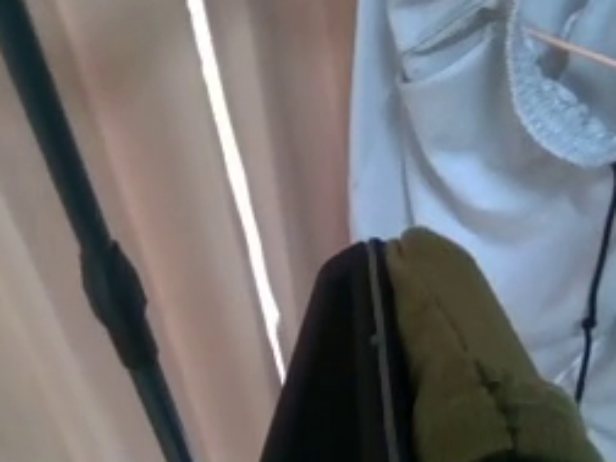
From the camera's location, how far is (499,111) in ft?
1.695

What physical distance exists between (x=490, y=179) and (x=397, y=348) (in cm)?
46.5

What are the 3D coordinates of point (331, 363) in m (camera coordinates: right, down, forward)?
(0.003, 0.017, 0.102)

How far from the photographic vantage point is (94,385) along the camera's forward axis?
85.5 cm

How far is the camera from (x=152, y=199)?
706mm

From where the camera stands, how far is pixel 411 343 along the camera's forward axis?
0.325ft

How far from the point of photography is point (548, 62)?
49.4cm

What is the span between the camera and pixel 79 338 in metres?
0.810

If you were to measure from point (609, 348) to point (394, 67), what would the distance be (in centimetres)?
24.1

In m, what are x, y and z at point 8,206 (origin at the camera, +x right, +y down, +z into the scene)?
(-0.256, -0.020, 0.690)

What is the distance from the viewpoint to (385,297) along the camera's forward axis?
108 millimetres

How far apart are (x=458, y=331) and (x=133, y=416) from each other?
0.861 meters

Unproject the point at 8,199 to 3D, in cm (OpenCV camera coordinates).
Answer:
(-25.3, -2.6, 68.2)

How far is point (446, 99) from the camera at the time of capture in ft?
1.739

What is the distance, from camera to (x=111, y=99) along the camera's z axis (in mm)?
644
